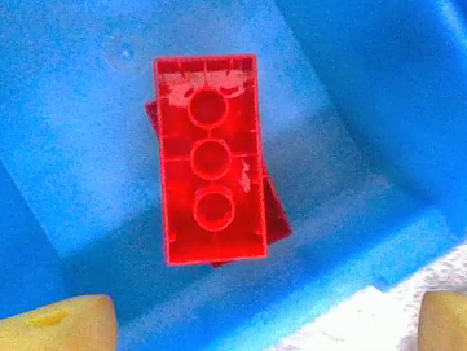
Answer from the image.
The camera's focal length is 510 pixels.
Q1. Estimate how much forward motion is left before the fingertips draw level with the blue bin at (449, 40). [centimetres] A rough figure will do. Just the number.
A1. 4

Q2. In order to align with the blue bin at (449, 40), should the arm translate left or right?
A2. right

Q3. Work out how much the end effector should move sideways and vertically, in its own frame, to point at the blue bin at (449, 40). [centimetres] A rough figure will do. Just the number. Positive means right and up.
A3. [4, 4]

